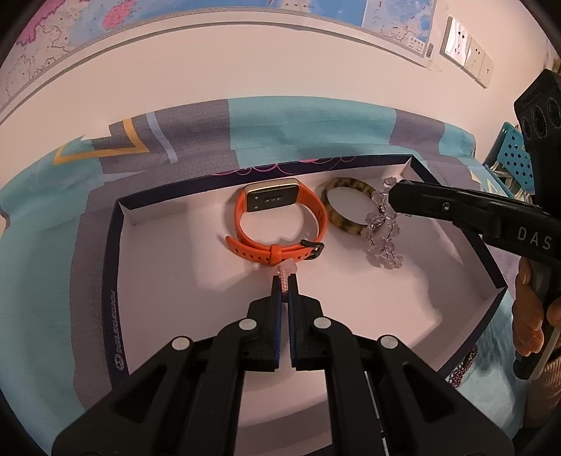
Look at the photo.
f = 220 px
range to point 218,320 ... 116 mm
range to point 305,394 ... 95 mm
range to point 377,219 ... 153 mm
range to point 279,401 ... 91 mm
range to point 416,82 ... 247 mm
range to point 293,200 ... 171 mm
